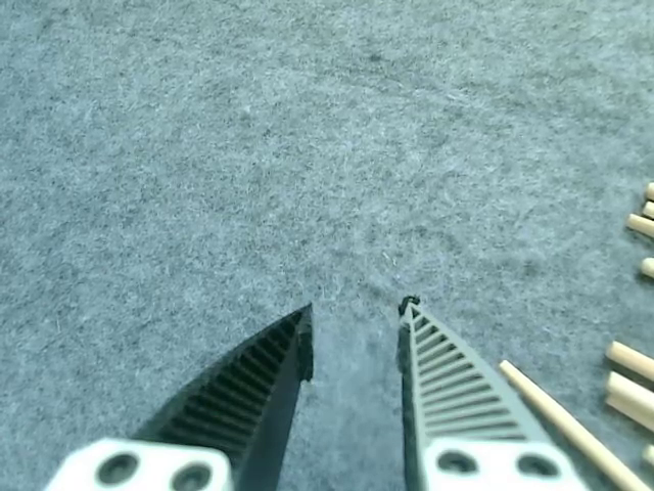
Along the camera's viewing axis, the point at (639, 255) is 14.8 cm out.
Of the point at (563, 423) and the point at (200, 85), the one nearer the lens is the point at (563, 423).
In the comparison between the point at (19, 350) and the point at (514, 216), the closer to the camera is the point at (514, 216).
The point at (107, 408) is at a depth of 17.6 cm.
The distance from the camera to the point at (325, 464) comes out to 15.1 cm.
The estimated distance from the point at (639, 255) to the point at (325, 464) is 12.2 cm.
